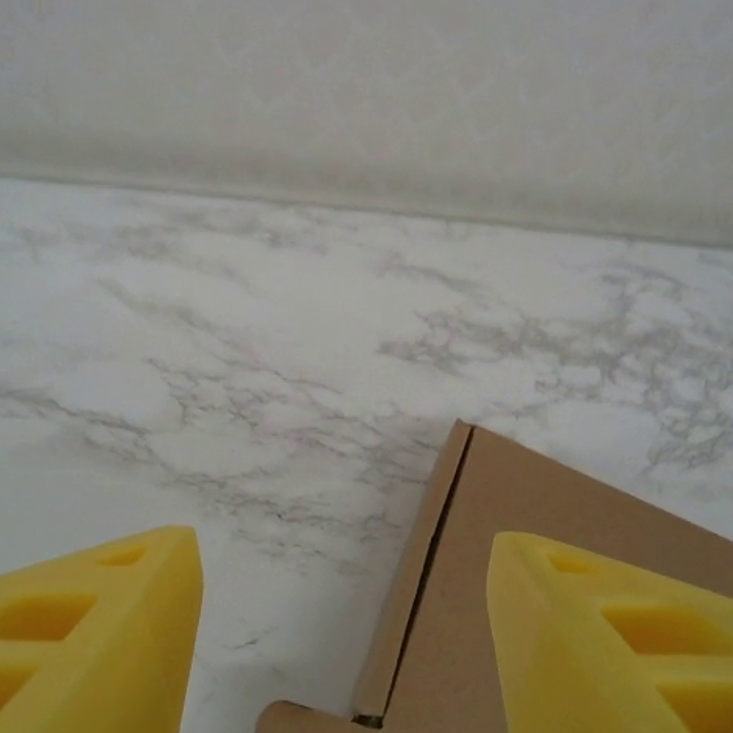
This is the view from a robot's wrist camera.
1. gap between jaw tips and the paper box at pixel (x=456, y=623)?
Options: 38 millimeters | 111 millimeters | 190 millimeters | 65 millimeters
190 millimeters
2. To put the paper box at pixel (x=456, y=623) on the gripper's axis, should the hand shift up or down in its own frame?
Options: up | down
down
